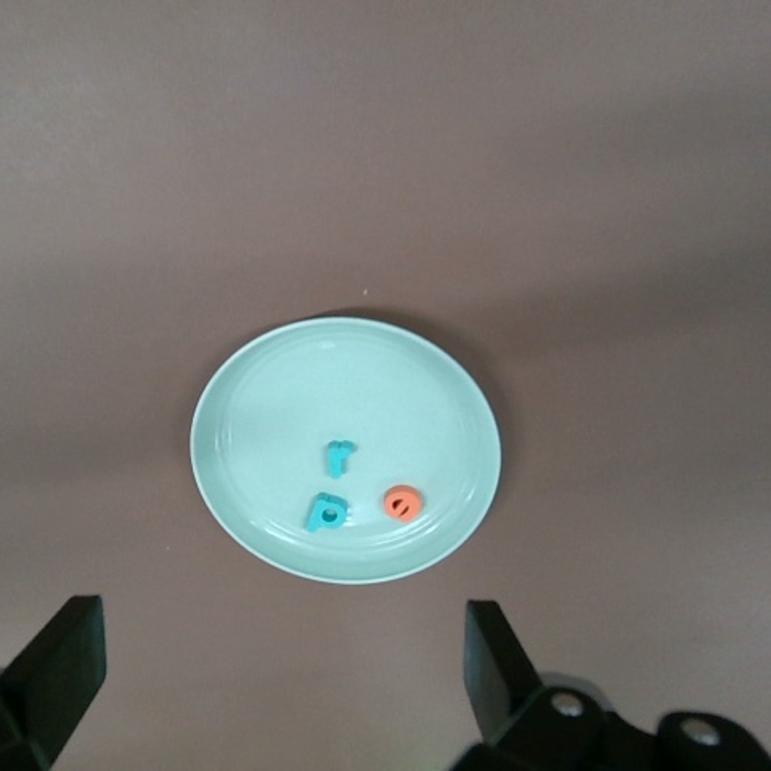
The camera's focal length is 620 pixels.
Q: In the left-right direction, how far is the green plate at pixel [280, 400] from the fingers?
A: Left by 20 millimetres.
Q: Tell me whether the jaws would still fall short of the green plate at pixel [280, 400] once pushed 100 millimetres along their axis. Answer yes or no.
A: Yes.
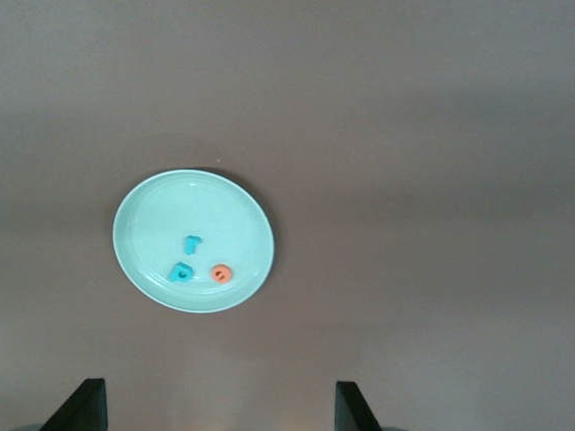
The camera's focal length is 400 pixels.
Q: In the left-right direction, how far is the green plate at pixel [150, 221] from the fingers?
A: Left by 111 millimetres.
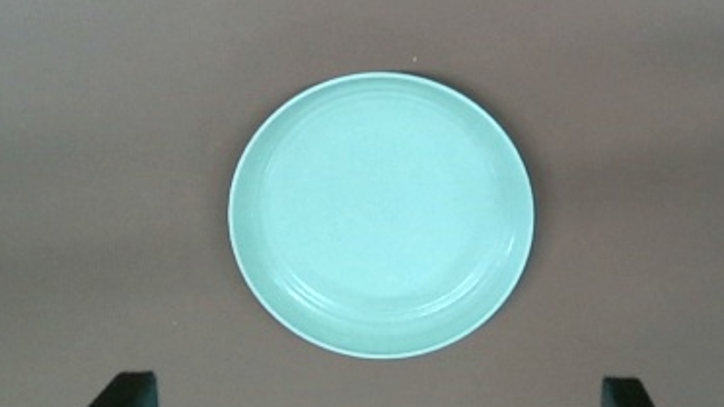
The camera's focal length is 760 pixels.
Q: In the left-right direction, how far is the green plate at pixel [382, 215] from the fingers?
A: Left by 23 millimetres.
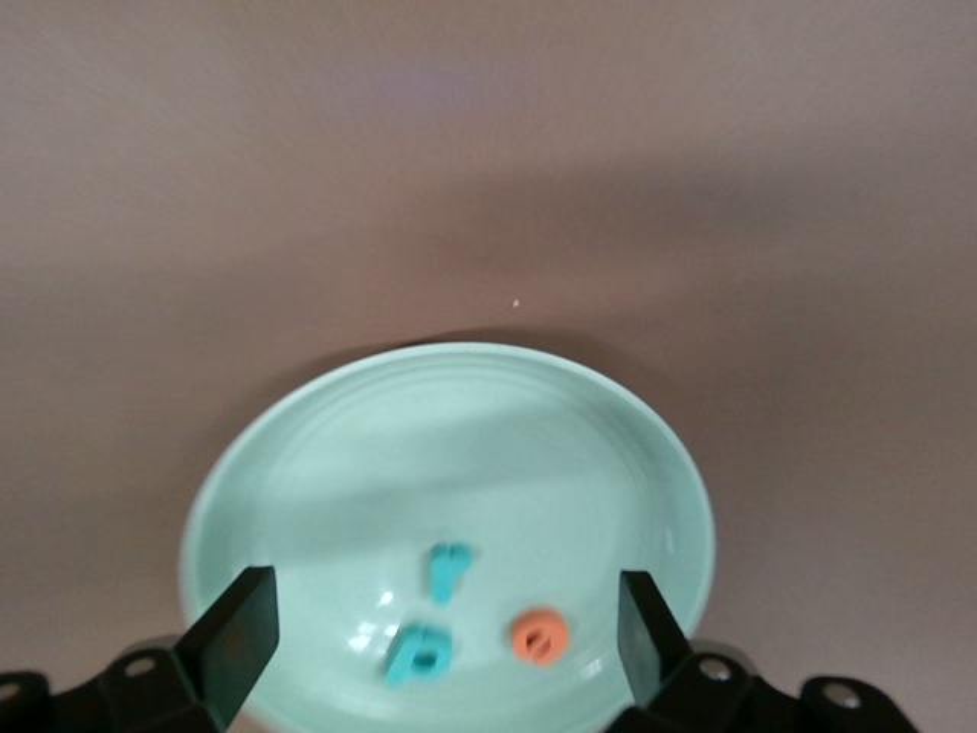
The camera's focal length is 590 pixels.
Q: In the left-right direction, how far is the green plate at pixel [611, 443] from the fingers?
A: Right by 57 millimetres.
